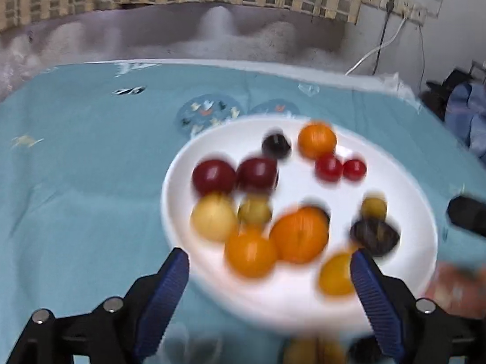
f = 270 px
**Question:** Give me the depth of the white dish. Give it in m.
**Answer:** Depth: 0.180 m.

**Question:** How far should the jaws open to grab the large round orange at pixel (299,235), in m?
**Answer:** That'd be about 0.042 m.

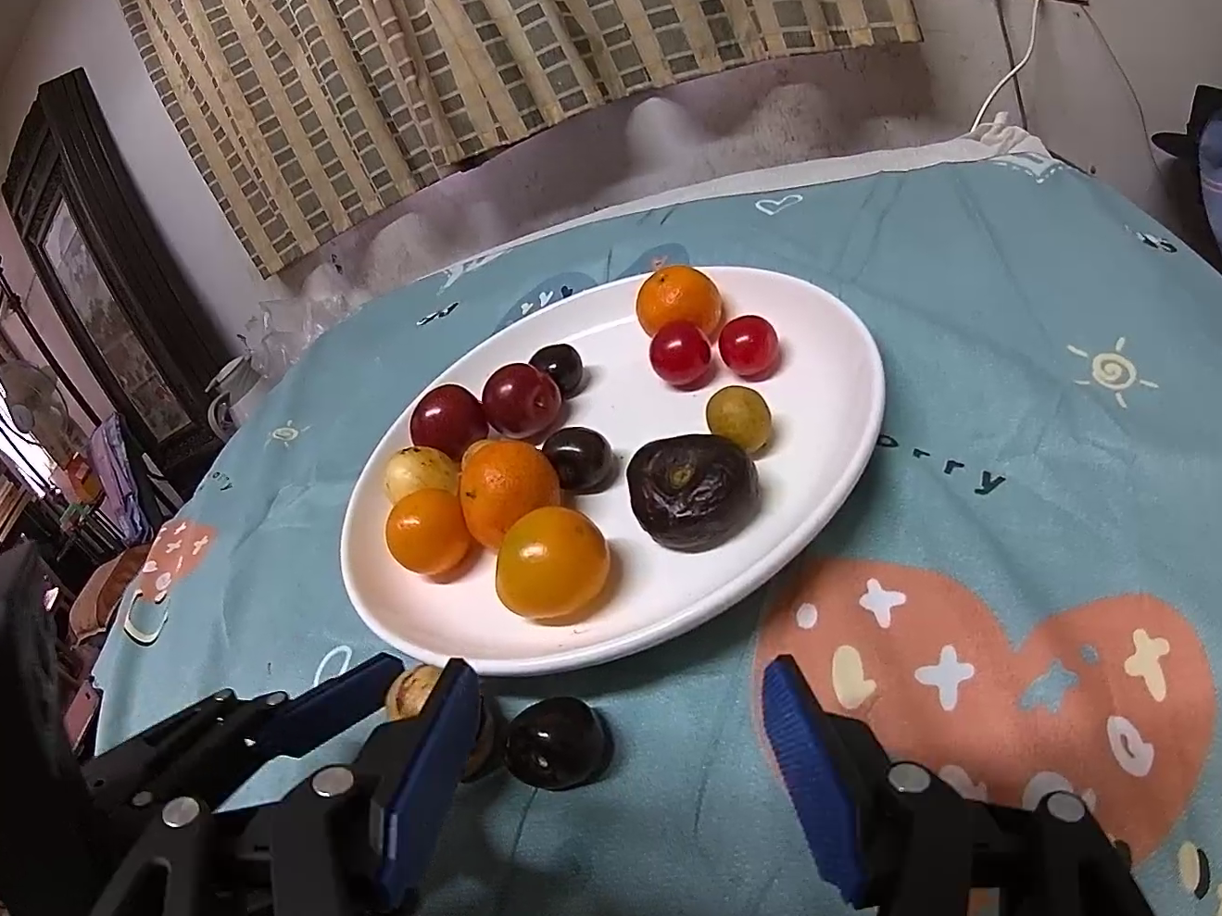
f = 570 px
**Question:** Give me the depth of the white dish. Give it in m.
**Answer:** Depth: 0.221 m.

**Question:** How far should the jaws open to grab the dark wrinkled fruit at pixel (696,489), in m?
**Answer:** That'd be about 0.046 m.

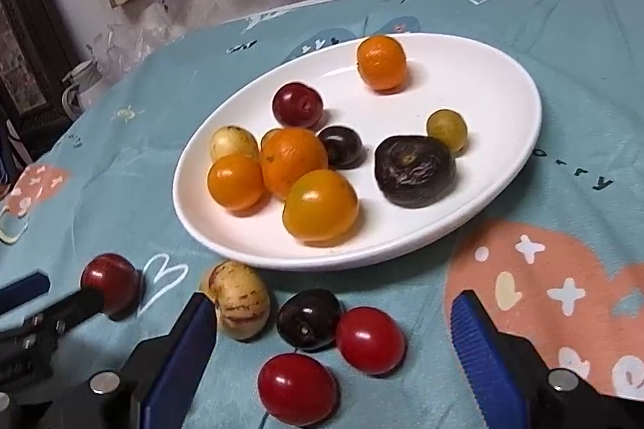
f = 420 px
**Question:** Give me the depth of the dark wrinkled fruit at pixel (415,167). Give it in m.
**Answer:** Depth: 0.222 m.

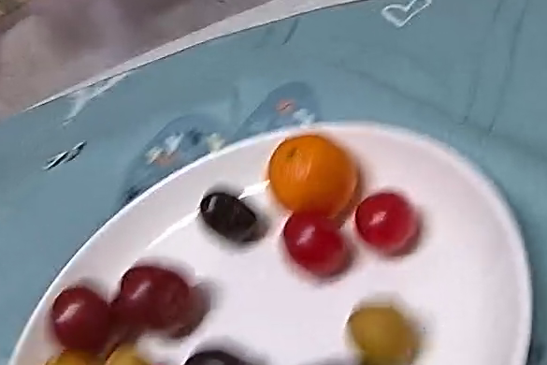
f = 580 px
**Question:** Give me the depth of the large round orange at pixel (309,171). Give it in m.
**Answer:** Depth: 0.272 m.

